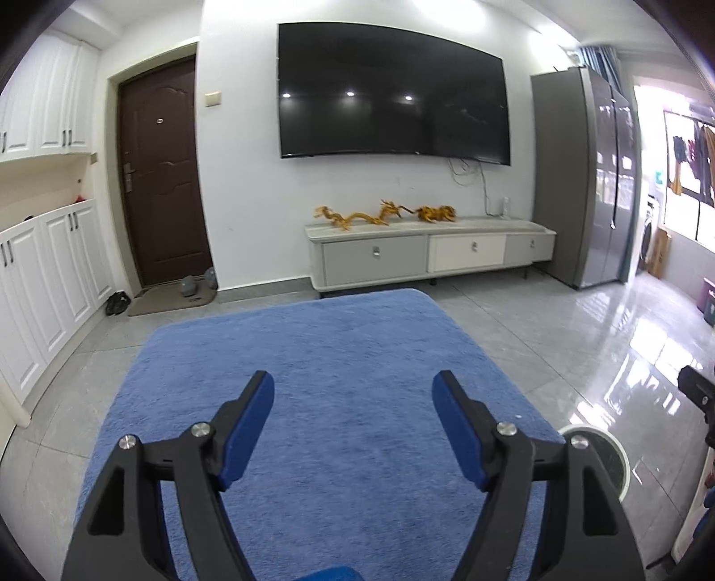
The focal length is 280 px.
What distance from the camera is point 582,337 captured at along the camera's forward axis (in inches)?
43.96

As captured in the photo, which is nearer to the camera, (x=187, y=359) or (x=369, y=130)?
(x=187, y=359)

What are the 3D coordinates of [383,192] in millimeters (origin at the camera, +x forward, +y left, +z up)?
(1571, -180, 663)

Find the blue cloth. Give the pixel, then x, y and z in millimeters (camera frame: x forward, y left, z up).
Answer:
(313, 358), at (403, 60, -85)

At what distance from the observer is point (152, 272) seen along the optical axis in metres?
1.973

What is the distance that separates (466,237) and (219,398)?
5.154ft

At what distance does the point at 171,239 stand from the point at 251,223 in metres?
1.031

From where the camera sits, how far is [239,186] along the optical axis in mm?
1372

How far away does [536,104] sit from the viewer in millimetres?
1432

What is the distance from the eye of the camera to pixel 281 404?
0.320m

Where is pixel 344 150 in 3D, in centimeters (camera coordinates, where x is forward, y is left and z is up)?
(135.4, 4.9, 83.9)

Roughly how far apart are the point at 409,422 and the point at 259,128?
157.8 centimetres

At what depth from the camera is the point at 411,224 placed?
1.526m

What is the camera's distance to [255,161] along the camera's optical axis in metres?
1.327

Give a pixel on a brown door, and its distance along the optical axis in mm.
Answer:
[161, 179], 1667 mm

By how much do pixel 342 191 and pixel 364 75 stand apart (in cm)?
74.2

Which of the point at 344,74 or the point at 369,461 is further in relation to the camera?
the point at 344,74

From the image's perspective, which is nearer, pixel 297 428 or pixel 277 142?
pixel 297 428

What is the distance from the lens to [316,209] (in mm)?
1404
